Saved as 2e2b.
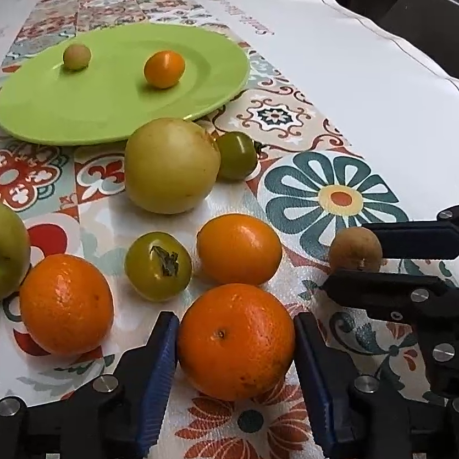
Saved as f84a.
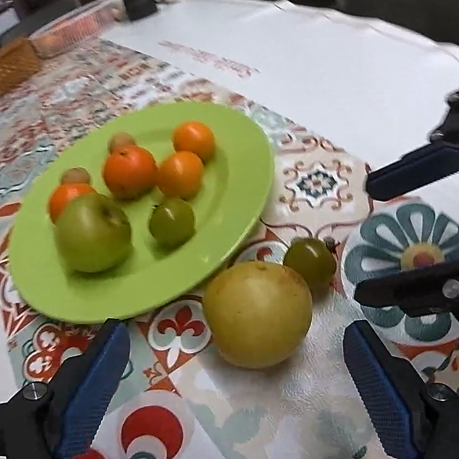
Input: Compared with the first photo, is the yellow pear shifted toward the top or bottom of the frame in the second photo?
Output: bottom
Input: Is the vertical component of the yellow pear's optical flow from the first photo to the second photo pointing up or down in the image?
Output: down
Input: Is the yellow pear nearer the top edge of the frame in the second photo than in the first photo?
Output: no
